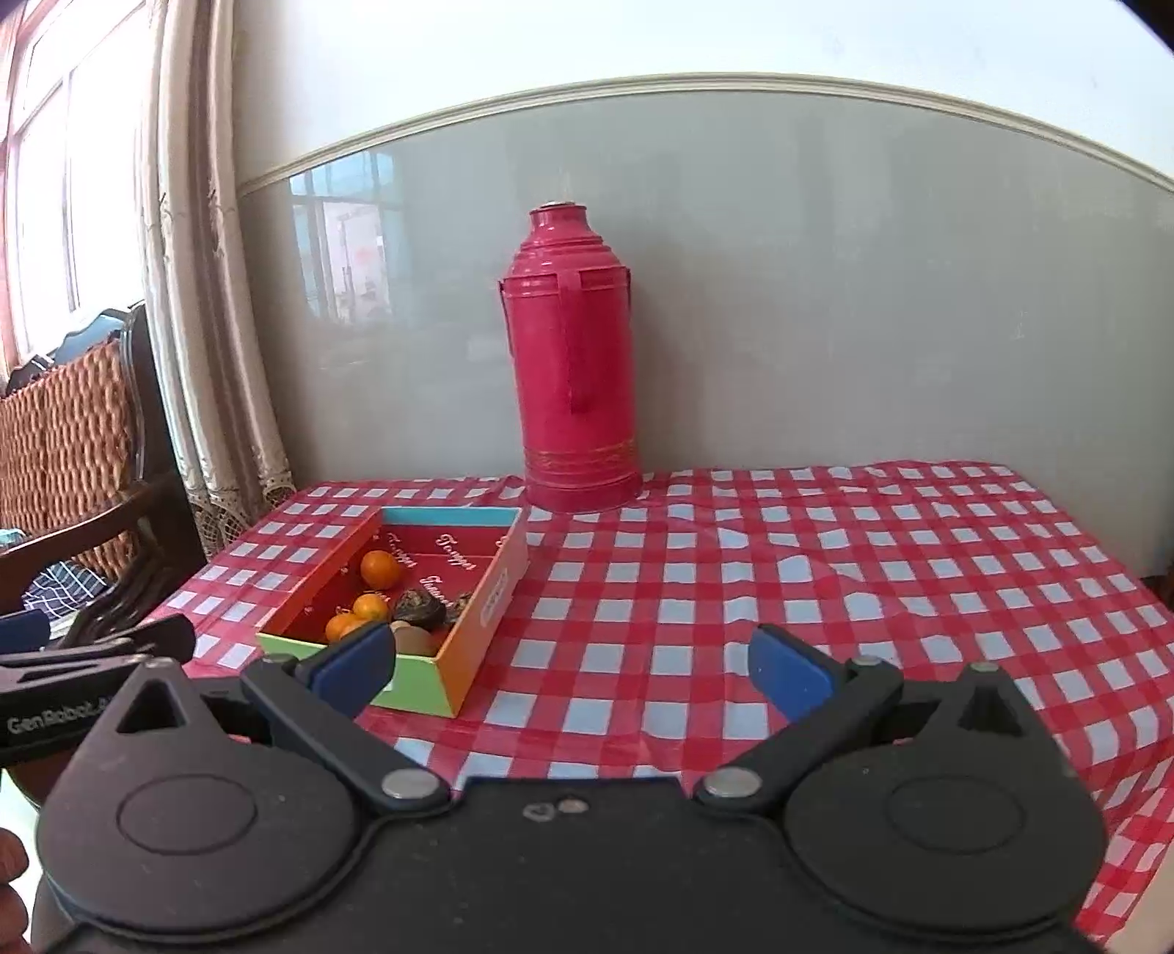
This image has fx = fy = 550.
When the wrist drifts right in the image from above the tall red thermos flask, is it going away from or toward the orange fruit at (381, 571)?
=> away from
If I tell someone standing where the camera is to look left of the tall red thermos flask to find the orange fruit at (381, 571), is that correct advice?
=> yes
